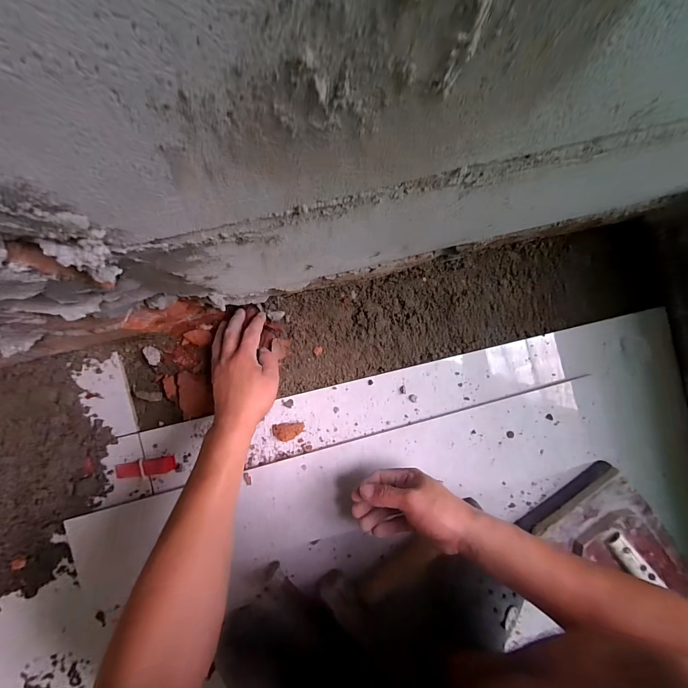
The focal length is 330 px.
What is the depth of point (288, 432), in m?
0.474
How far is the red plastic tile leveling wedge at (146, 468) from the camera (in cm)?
48.4
